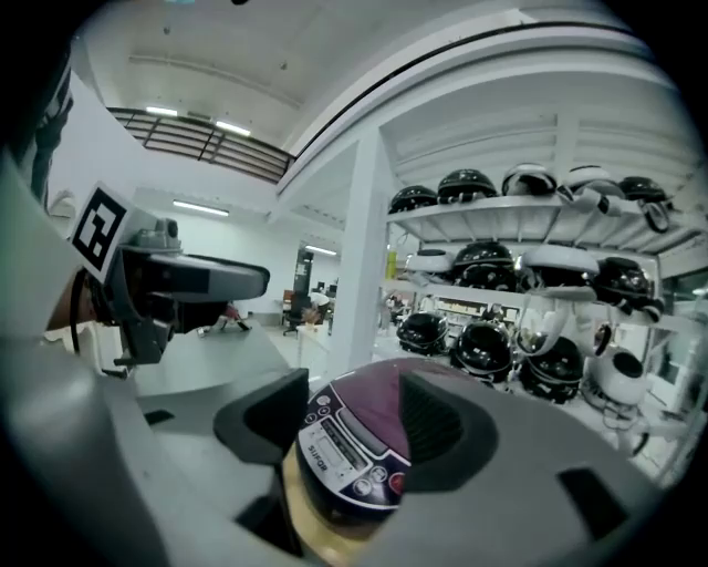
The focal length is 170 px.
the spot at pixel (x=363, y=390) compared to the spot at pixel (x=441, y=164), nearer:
spot at pixel (x=363, y=390)
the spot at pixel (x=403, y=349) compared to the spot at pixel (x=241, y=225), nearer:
spot at pixel (x=403, y=349)
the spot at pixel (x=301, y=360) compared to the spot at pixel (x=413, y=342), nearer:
spot at pixel (x=413, y=342)
